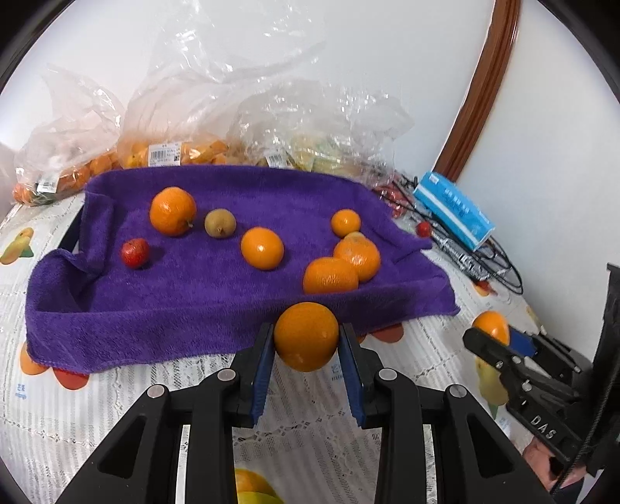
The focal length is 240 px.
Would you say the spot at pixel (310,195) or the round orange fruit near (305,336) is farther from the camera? the spot at pixel (310,195)
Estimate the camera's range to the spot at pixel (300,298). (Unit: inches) about 5.4 inches
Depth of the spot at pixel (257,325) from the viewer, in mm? about 128 millimeters
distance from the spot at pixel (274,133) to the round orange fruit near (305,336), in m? about 0.270 meters
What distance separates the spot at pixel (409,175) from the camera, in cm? about 56.3 centimeters
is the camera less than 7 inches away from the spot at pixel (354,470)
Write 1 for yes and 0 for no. 1
